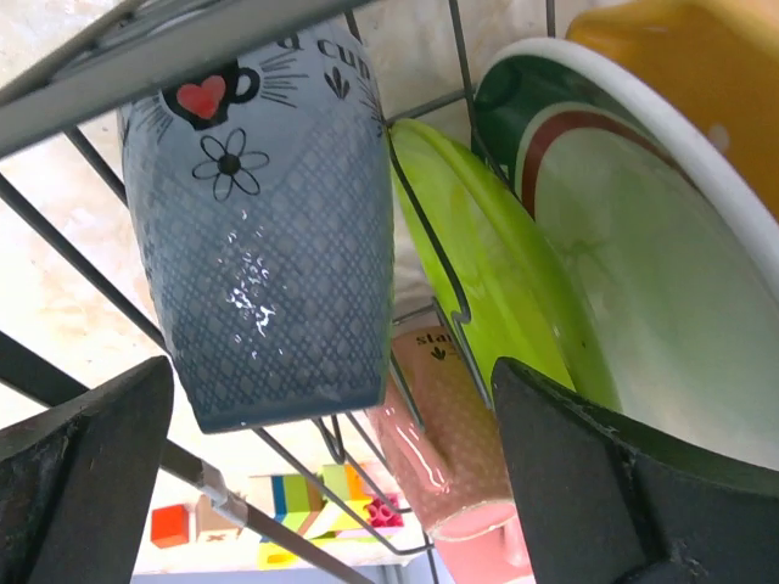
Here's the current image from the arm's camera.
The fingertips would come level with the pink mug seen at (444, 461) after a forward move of 1 cm.
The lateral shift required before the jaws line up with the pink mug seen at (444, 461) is 5 cm right.
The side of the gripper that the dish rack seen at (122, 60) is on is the left.
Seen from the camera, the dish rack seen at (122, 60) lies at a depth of 6 cm.
